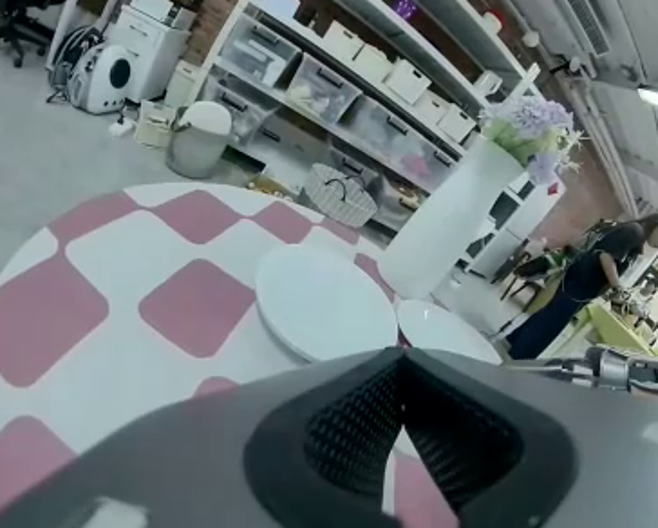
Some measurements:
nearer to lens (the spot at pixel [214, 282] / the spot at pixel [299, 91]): the spot at pixel [214, 282]
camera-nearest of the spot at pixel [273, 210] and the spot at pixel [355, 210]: the spot at pixel [273, 210]
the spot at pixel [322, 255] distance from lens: 0.32 meters
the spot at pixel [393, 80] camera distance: 1.53 meters
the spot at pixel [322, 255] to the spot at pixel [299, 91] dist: 1.58 meters
